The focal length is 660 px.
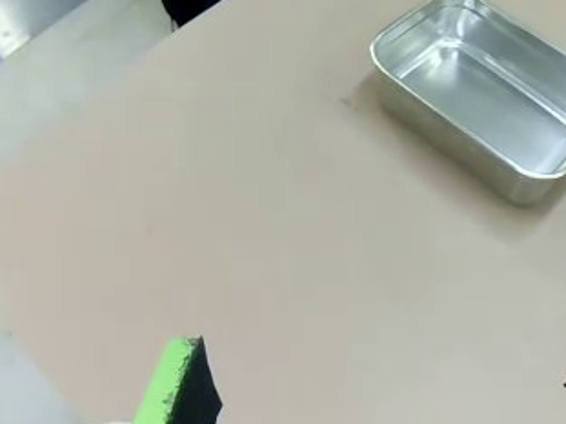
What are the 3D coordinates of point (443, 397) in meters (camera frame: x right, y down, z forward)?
(0.102, 0.124, 0.416)

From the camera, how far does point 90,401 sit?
0.424 m

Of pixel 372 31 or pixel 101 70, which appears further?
pixel 101 70

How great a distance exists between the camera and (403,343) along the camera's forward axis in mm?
436

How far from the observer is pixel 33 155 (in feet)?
1.727

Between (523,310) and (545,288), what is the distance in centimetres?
2.5

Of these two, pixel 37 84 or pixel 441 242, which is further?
pixel 37 84

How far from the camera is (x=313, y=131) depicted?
526 millimetres

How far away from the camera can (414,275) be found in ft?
1.510

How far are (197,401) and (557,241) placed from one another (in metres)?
0.405

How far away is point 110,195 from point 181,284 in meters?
0.097

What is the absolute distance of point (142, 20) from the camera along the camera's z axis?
6.081ft

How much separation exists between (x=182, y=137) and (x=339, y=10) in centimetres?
19.7

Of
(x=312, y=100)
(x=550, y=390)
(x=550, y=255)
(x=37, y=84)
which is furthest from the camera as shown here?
(x=37, y=84)

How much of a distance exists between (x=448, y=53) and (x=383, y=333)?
26.8 centimetres

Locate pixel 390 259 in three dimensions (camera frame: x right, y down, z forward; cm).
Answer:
(7.6, 3.4, 46.8)

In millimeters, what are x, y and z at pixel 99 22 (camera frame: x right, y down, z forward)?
(-559, -548, 1864)

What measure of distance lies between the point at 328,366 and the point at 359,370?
2.1cm

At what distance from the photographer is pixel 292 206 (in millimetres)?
492

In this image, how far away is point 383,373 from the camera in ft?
1.399

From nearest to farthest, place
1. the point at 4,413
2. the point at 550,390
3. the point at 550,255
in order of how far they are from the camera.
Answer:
the point at 550,390 → the point at 550,255 → the point at 4,413

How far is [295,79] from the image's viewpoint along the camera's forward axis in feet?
1.821

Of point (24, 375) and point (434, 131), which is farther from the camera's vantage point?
point (24, 375)
